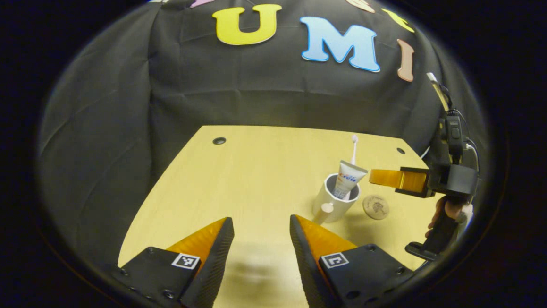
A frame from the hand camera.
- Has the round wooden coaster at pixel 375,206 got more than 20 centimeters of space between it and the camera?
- yes
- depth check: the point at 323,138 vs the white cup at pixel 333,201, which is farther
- the point at 323,138
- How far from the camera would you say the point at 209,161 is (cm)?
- ~52.6 centimeters
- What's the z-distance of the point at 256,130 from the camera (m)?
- ~0.723 meters
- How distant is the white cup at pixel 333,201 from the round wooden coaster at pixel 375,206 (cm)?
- ~24.5 centimeters
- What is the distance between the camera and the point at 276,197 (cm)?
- ~41.5 centimeters
